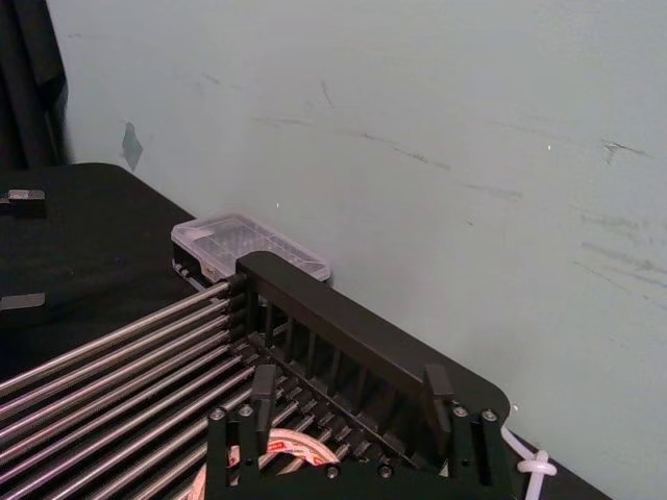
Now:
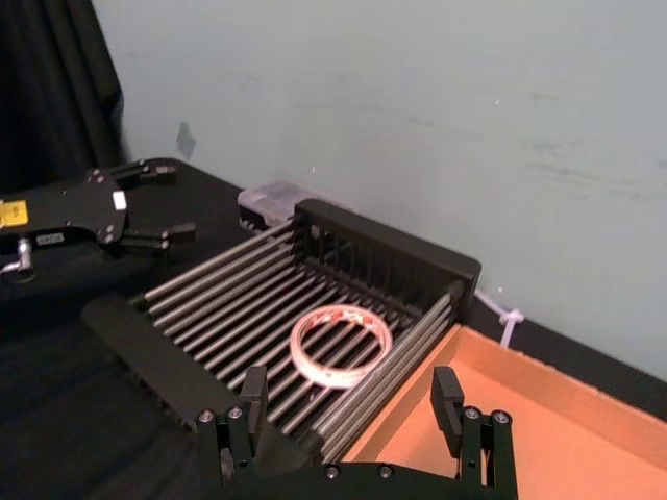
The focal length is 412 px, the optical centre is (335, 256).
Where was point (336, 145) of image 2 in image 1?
[308, 178]
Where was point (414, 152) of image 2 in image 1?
[413, 203]
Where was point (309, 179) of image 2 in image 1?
[270, 216]
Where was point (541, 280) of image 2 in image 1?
[581, 411]
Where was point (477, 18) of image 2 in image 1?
[535, 19]
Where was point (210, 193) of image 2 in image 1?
[147, 216]
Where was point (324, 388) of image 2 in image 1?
out of view
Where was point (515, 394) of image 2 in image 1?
out of view
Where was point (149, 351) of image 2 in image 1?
out of view
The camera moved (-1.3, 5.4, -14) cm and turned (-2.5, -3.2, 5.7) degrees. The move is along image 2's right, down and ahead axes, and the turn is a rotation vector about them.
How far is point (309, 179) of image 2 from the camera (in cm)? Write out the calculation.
Match in image 1: (270, 216)
Lens distortion: small
With the camera's turn undone = (270, 216) rotated by (2.5, 3.2, -5.7) degrees = (289, 204)
Shift in y = 204 - 179 = 25 px
Pixels from centre = 204 - 256 = -52 px
Depth = (focal length * move down - pixels from centre * move ahead) / shift = (412 * 5.4 - (-52) * (-14)) / 25 = (2224.8 - 728) / 25 = 1496.8 / 25 = 59.9 cm
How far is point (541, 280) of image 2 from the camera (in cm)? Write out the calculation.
Match in image 1: (581, 411)
Lens distortion: small
With the camera's turn undone = (581, 411) rotated by (2.5, 3.2, -5.7) degrees = (623, 369)
Shift in y = 369 - 280 = 89 px
Pixels from centre = 369 - 256 = 113 px
Depth = (focal length * move down - pixels from centre * move ahead) / shift = (412 * 5.4 - 113 * (-14)) / 89 = (2224.8 - (-1582)) / 89 = 3806.8 / 89 = 42.8 cm
